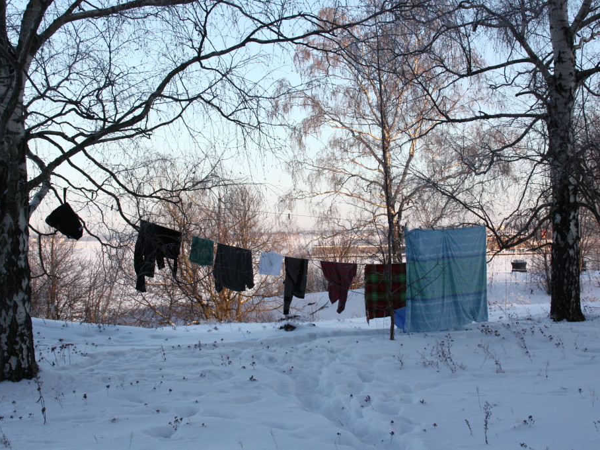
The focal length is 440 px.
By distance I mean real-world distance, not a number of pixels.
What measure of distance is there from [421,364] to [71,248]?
17.1 metres

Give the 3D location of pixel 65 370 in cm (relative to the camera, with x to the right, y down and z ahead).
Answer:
(-287, 178, 543)

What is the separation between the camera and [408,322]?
769cm

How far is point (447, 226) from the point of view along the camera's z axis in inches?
324

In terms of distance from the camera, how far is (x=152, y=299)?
18259mm

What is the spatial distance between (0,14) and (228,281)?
18.6 ft

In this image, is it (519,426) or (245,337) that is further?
(245,337)

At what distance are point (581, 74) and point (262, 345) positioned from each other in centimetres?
707

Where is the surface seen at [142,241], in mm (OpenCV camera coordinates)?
(-2251, 237, 6325)

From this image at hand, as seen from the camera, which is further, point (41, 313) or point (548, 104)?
point (41, 313)

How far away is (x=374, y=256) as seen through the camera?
754 centimetres

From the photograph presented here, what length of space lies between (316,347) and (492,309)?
7337mm

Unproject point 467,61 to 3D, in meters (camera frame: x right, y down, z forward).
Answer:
(2.76, -2.70, 7.26)

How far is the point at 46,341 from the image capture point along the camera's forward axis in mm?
7064

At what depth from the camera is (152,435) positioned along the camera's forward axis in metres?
3.65

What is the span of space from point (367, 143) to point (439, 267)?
21.7 ft

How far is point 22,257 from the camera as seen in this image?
187 inches

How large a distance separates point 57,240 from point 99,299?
10.0ft

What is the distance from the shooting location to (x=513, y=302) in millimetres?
16272

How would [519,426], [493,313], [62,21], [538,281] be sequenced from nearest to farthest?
1. [519,426]
2. [62,21]
3. [493,313]
4. [538,281]

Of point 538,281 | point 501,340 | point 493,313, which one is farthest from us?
point 538,281

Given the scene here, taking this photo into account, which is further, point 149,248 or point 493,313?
point 493,313

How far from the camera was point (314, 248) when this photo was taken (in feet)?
58.1
